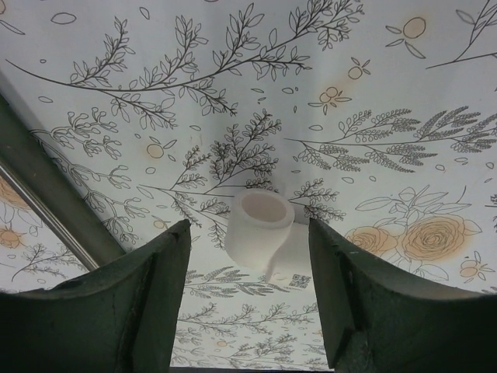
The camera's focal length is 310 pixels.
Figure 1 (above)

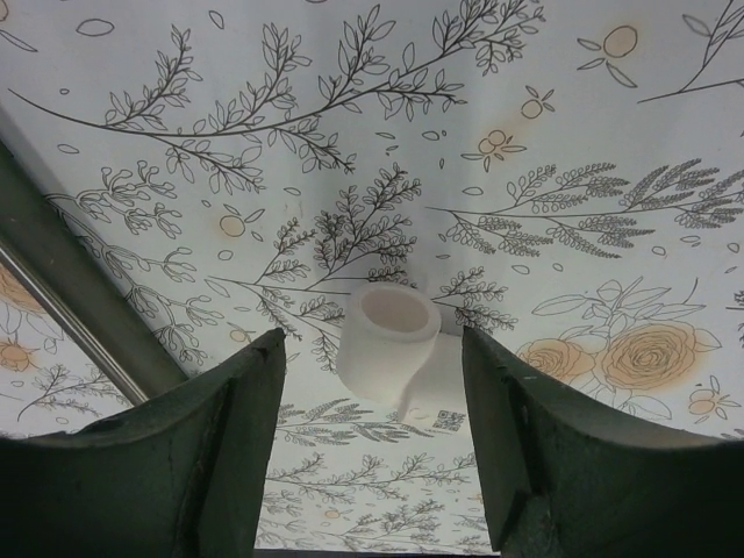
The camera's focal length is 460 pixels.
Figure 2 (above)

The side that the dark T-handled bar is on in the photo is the left.
